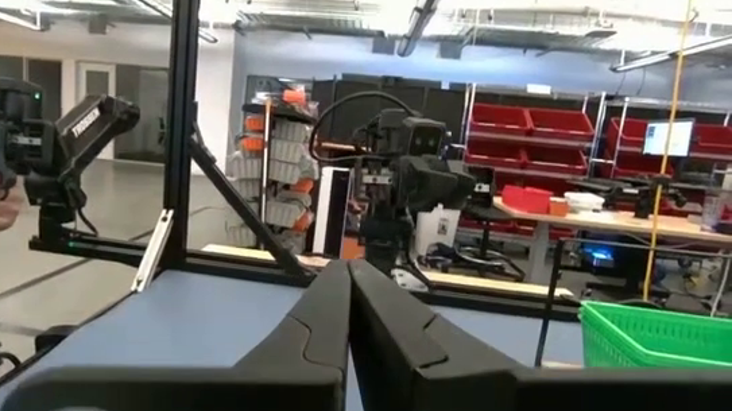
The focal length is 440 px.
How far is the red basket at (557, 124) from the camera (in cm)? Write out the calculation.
True size: about 45.8 cm
Edge pixels: (532, 122), (592, 127)
Apparent size = sqrt((592 - 532)^2 + (127 - 122)^2) = 60 px
Distance = focal length * true size / apparent size = 440 * 45.8 / 60 = 335.9 cm
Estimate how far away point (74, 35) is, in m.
4.275
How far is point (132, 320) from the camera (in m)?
0.552
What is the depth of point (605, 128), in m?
3.549
